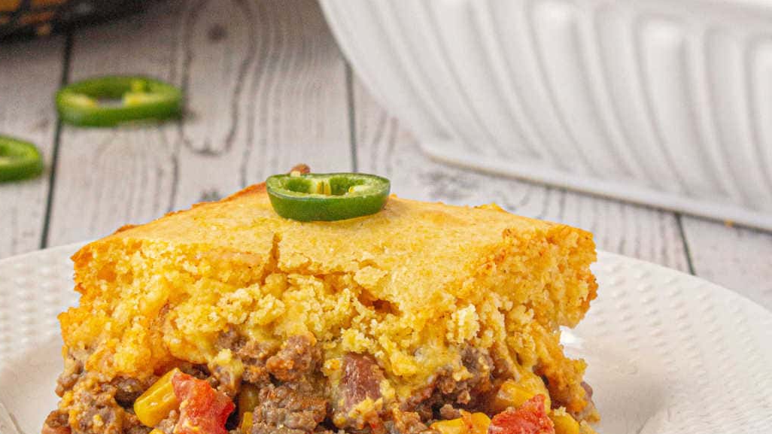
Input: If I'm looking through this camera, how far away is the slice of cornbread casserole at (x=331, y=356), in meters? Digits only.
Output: 0.547
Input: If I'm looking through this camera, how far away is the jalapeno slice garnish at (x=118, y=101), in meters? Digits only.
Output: 0.838
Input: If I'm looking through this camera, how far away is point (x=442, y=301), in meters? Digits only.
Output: 0.542
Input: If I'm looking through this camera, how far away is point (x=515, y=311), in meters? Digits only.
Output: 0.556
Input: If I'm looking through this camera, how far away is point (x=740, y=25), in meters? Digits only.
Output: 0.678
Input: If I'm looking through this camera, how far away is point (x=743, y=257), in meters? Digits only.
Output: 0.706
